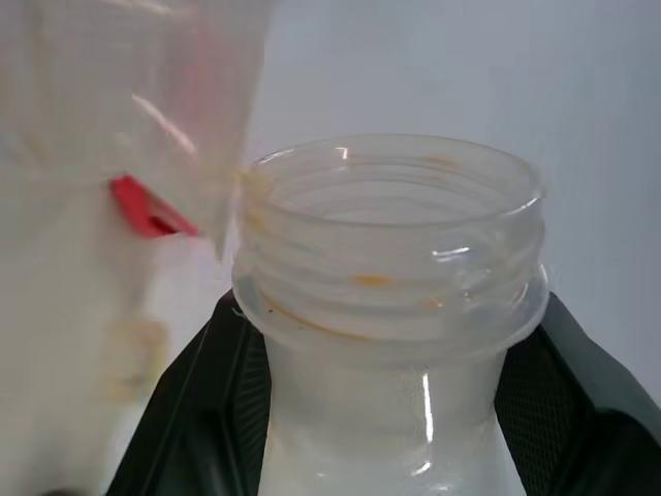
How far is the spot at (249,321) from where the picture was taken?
70 mm
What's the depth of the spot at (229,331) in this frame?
68 mm
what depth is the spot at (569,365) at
62 mm
